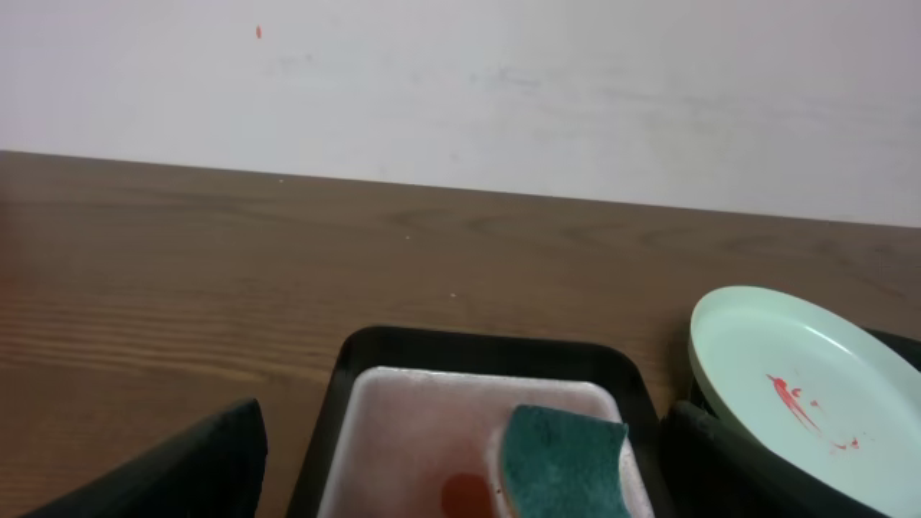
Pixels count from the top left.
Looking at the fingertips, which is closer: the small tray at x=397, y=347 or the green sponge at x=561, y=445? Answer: The green sponge
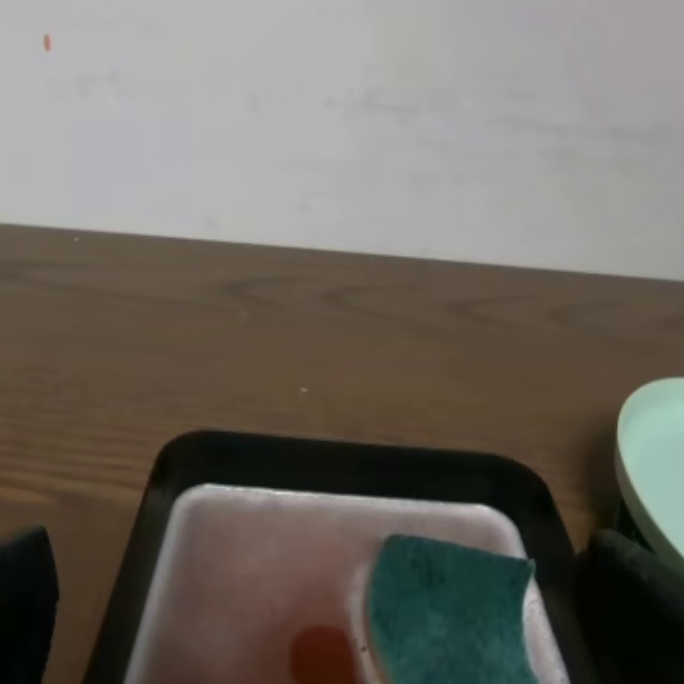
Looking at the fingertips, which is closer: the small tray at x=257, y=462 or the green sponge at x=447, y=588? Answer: The green sponge
